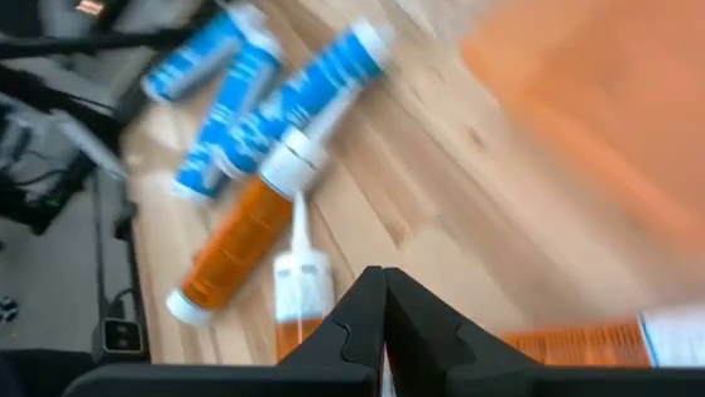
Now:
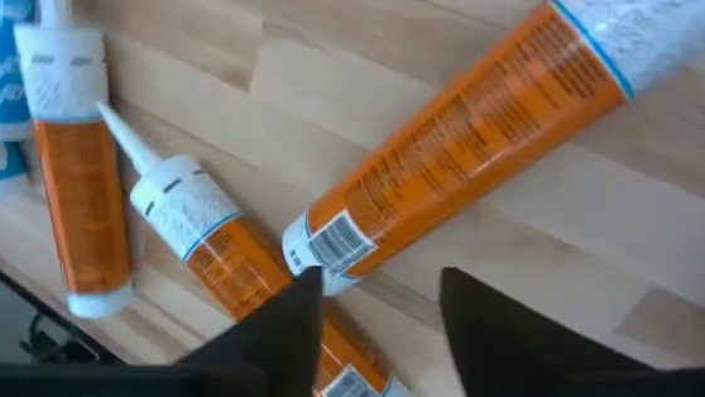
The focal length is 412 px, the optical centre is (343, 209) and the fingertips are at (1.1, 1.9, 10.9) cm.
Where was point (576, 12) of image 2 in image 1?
[656, 343]
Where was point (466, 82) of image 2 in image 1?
[554, 334]
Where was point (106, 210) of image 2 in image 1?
[247, 254]
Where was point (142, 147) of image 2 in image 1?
[304, 233]
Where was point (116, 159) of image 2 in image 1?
[280, 228]
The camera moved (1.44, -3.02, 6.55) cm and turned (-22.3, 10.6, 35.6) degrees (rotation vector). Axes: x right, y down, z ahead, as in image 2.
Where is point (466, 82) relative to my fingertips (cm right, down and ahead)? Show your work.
Same point in image 1: (554, 334)
Lens distortion: small, but the parallax is too slight for a reliable depth
Depth by eye: about 15.6 cm
Right of the camera = (x - centre x) * depth / focal length = (466 - 343) * 15.6 / 412 = 4.7 cm
Down from the camera = (y - centre y) * depth / focal length = (82 - 209) * 15.6 / 412 = -4.8 cm
From the fingertips = (right, down, depth) - fingertips = (4.7, -4.8, 15.6) - (1.1, 1.9, 10.9) = (3.6, -6.7, 4.7) cm
Between the fingers? no
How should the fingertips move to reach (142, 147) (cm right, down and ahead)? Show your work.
Same point in image 1: (304, 233)
Lens distortion: small
Without the rotation = (304, 233) rotated by (22.3, -10.6, -35.6) degrees = (198, 121)
Disparity in x = 198 - 142 = 56 px
Pixels from centre = 198 - 343 = -145 px
Depth = (focal length * move right - pixels from centre * move ahead) / disparity = (412 * 1.44 - (-145) * 6.55) / 56 = (593.28 - (-949.75)) / 56 = 1543.03 / 56 = 27.6 cm
Right of the camera: about -13.6 cm
Down from the camera: about -4.2 cm
From the fingertips = (right, down, depth) - fingertips = (-13.6, -4.2, 27.6) - (1.1, 1.9, 10.9) = (-14.7, -6.1, 16.7) cm
Between the fingers? no
